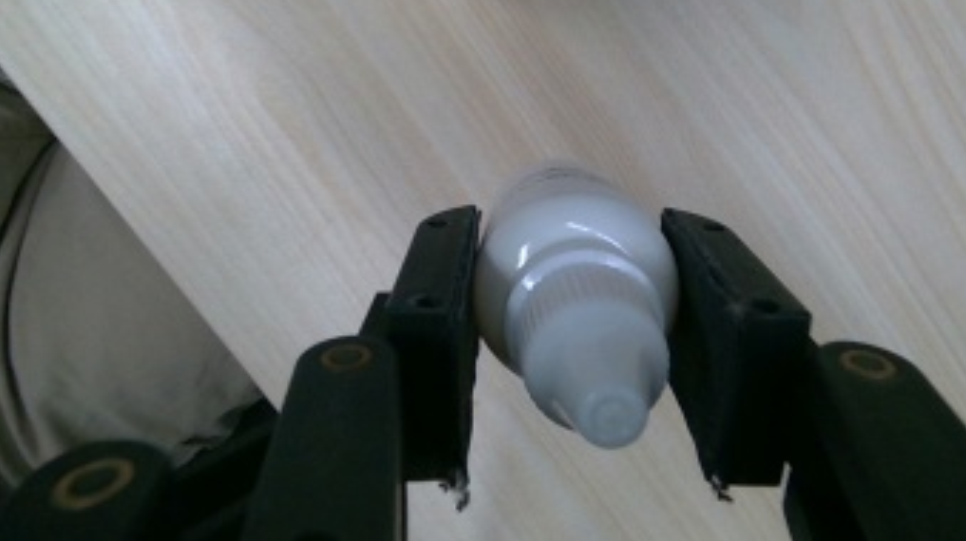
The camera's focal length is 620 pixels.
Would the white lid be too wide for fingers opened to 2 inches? No.
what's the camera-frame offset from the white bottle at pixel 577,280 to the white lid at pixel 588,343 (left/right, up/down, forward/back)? 0.0 inches right, then 0.3 inches down, then 0.3 inches back.
